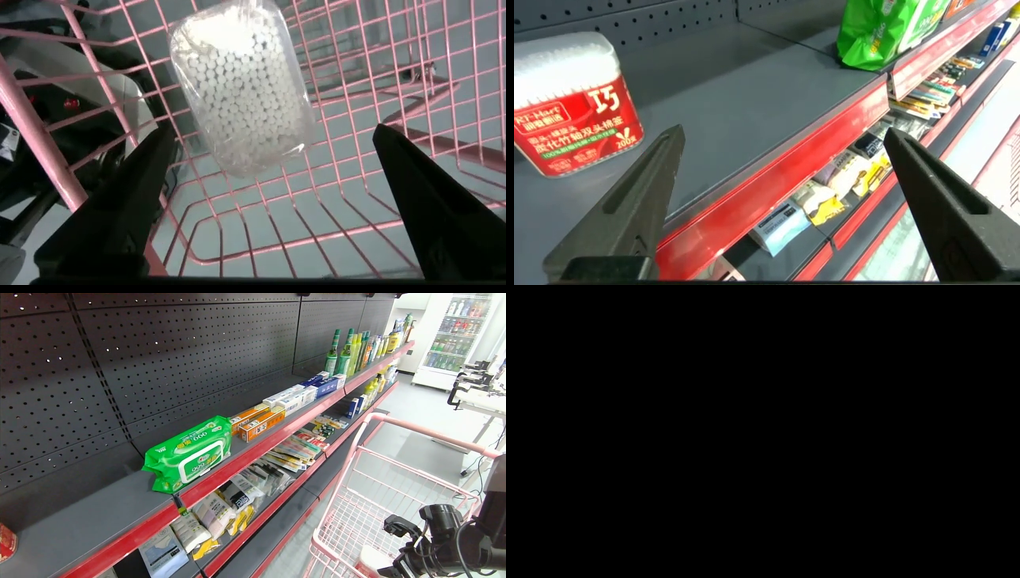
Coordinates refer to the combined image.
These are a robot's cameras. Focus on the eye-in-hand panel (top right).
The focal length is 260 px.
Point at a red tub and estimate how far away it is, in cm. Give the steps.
Pixel: (573, 103)
Edge pixels: (543, 39), (589, 166)
Span in pixels = √((589 - 543)² + (166 - 39)²) = 135 px
Real span ≈ 10.5 cm
Depth = focal length · real span / span in pixels = 260 · 10.5 / 135 = 20.2 cm
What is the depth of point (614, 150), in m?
0.226
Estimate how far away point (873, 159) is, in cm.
66.9
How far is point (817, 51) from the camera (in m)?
0.377
